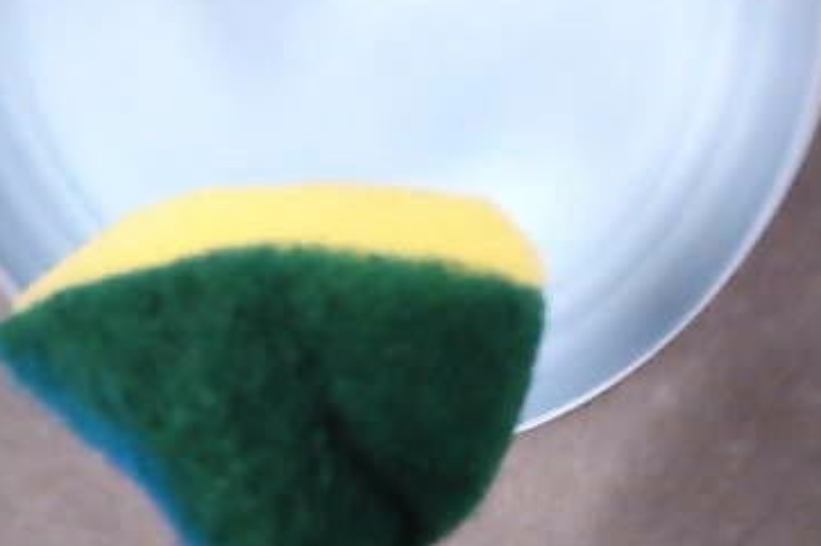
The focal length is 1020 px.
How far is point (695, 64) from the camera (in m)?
0.288
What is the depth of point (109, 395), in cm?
10.1
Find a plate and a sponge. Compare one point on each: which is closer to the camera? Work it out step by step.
Plate: at (574, 26), depth ≈ 30.2 cm
Sponge: at (298, 356), depth ≈ 10.1 cm
Depths: 10.1 < 30.2
Closer to the camera: sponge
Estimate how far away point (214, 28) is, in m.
0.316
